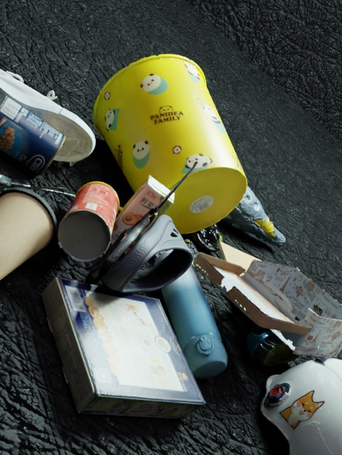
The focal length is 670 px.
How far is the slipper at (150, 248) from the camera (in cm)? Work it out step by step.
Edge pixels: (173, 220), (107, 288)
True size across the line of sight ≈ 13.4 cm
Size in pixels = √((173 − 107)² + (288 − 220)²) = 95 px
Distance = focal length × true size / size in pixels = 670 × 13.4 / 95 = 94.5 cm
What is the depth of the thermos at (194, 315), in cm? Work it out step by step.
Edge pixels: (176, 279), (216, 376)
True size across the line of sight ≈ 15.8 cm
Size in pixels = √((216 − 176)² + (376 − 279)²) = 105 px
Distance = focal length × true size / size in pixels = 670 × 15.8 / 105 = 100.8 cm
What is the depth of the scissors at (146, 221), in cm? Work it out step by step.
Edge pixels: (194, 163), (88, 282)
True size across the line of sight ≈ 22.2 cm
Size in pixels = √((194 − 88)² + (282 − 163)²) = 159 px
Distance = focal length × true size / size in pixels = 670 × 22.2 / 159 = 93.5 cm
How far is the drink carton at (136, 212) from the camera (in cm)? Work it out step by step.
Edge pixels: (163, 185), (111, 245)
True size across the line of sight ≈ 12.5 cm
Size in pixels = √((163 − 111)² + (245 − 185)²) = 79 px
Distance = focal length × true size / size in pixels = 670 × 12.5 / 79 = 106.0 cm
